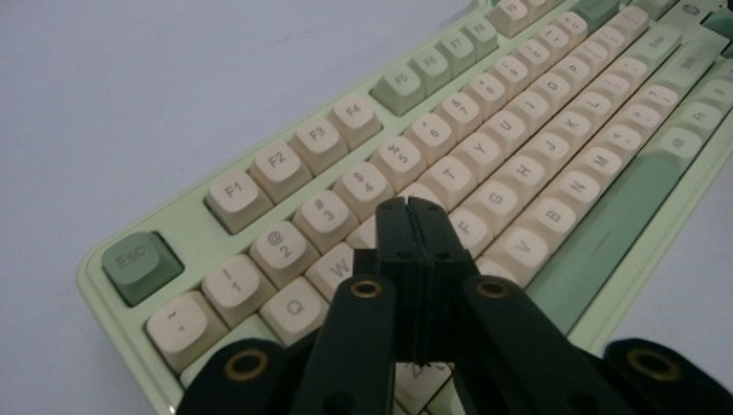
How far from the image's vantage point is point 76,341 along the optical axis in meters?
0.140

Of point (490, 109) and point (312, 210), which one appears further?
point (490, 109)

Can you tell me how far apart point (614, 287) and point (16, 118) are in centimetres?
29.3

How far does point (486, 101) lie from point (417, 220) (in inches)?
3.96

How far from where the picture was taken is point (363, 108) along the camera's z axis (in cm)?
15.4

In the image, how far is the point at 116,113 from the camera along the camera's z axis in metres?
0.203

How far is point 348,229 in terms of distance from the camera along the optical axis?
5.23 inches

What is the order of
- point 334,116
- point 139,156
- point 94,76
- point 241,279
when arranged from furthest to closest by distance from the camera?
point 94,76 > point 139,156 > point 334,116 > point 241,279

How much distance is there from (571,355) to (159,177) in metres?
0.185

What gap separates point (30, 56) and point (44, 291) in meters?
0.165

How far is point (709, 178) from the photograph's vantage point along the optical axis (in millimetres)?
160

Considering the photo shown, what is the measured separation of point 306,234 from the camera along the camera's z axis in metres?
0.130

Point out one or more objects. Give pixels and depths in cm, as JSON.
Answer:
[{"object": "keyboard", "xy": [519, 147], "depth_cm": 16.2}]

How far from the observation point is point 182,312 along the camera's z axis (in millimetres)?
111

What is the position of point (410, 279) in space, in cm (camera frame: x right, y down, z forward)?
(0.9, 1.4, 7.4)

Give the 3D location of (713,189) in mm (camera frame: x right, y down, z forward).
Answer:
(169, -9, 181)

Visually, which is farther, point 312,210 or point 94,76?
point 94,76

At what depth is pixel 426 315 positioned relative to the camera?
75mm
